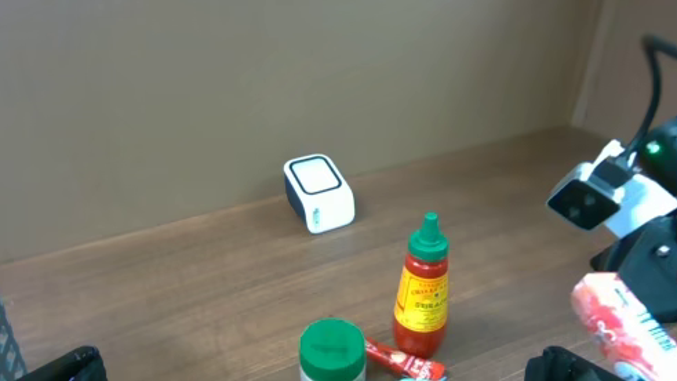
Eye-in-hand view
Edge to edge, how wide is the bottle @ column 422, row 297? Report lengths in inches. 1.9
